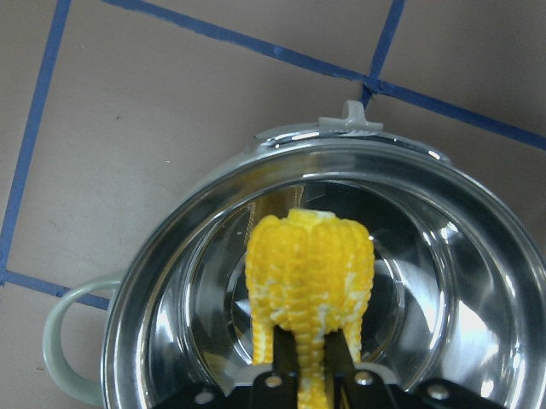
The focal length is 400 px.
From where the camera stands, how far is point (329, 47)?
31.1cm

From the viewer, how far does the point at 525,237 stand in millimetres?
201

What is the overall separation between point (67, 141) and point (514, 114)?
1.185 ft

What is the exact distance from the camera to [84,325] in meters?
0.337

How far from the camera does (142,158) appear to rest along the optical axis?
1.047 feet

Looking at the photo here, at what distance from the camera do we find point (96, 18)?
304mm

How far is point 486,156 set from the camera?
0.326 metres

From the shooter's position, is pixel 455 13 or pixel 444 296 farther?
pixel 455 13

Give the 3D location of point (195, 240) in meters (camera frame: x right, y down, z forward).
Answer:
(-0.043, 0.019, 0.214)

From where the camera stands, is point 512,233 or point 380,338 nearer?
point 512,233

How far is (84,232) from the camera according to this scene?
326 mm

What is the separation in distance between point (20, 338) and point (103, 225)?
0.125 m

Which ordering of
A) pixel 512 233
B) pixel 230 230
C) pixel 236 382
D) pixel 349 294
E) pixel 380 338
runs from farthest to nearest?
pixel 380 338
pixel 230 230
pixel 512 233
pixel 349 294
pixel 236 382

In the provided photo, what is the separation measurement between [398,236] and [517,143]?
0.462ft

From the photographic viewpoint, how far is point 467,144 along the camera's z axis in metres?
0.324

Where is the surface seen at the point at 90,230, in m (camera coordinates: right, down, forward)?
(-0.153, 0.020, 0.326)

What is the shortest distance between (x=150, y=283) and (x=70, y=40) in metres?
0.220

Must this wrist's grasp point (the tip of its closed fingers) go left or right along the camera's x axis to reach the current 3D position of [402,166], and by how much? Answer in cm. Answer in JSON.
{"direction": "right", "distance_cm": 5.1}

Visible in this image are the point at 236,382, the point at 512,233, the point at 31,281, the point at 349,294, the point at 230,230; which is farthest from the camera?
the point at 31,281

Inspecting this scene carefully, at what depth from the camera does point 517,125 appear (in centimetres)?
32.3

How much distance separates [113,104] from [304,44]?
0.518ft

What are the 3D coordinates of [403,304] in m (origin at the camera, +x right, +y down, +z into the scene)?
(0.095, 0.073, 0.294)

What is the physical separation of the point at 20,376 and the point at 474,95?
1.482 ft

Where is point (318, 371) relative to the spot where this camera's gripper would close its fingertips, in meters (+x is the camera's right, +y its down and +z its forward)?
(0.003, 0.003, -0.015)

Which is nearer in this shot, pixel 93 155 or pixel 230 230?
pixel 230 230

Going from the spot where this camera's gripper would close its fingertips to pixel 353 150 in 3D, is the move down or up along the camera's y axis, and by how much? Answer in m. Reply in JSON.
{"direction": "up", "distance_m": 0.085}

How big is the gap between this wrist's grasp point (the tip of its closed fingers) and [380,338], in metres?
0.162
